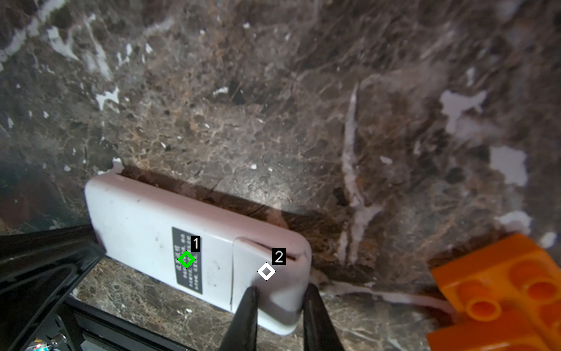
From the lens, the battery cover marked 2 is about 0.08 m away.
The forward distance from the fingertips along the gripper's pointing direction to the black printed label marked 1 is 0.01 m.
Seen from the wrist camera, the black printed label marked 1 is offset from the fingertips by 0.05 m to the left.
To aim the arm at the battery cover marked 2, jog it 0.00 m to the left and 0.02 m up.
